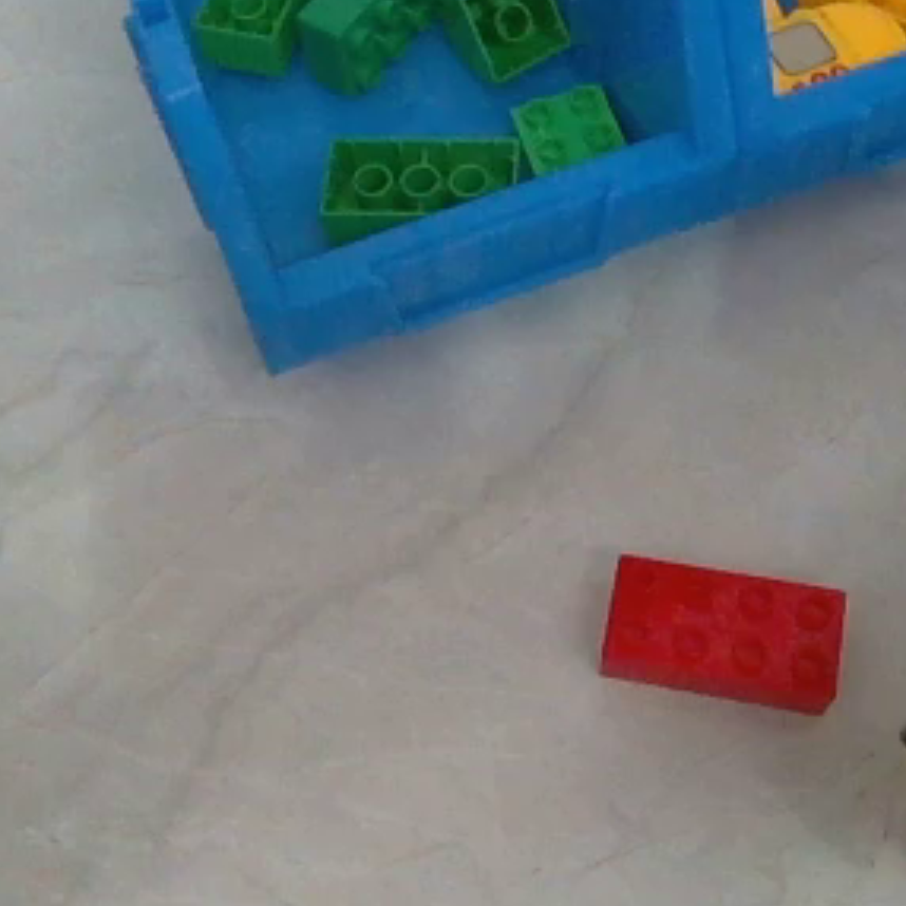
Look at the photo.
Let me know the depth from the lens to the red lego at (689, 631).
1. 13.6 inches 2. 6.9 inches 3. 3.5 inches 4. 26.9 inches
1
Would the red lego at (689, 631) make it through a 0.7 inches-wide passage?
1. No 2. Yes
1
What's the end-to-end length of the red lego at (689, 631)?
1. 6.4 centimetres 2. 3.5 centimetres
1
